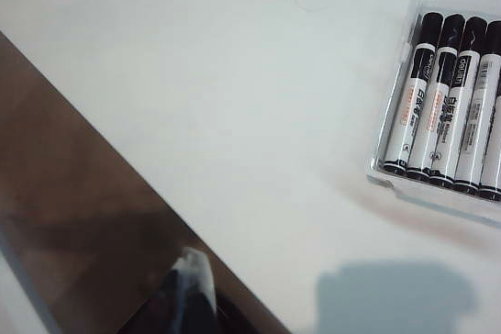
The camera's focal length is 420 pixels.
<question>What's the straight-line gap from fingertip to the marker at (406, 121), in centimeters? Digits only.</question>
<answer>26.8</answer>
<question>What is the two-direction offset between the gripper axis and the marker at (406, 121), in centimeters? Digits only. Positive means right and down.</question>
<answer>[14.4, 9.0]</answer>
